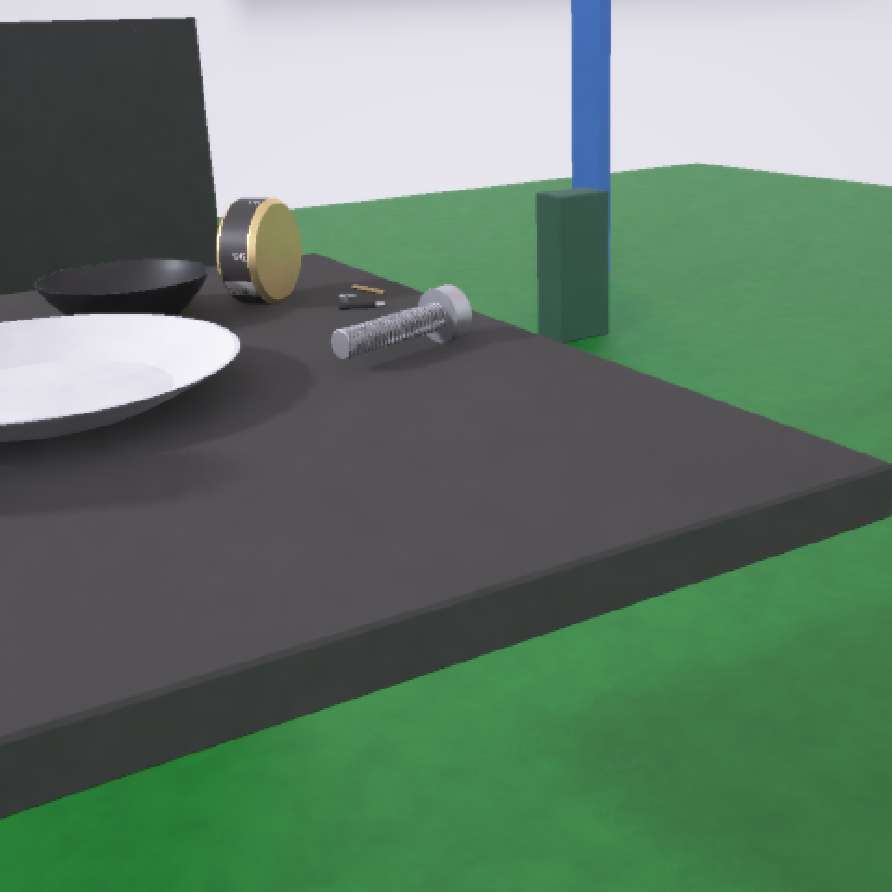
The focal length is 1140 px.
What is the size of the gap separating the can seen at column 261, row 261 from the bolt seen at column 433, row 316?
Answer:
6.2 inches.
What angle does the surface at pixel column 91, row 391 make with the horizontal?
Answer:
0°.
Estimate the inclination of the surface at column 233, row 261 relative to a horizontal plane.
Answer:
90°.
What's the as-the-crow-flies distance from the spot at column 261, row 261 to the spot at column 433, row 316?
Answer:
7.4 inches.
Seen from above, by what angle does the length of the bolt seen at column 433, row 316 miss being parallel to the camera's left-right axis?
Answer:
47°.
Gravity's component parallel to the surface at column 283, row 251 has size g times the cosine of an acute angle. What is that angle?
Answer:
0°.
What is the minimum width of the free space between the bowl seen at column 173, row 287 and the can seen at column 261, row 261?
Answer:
0.3 inches.
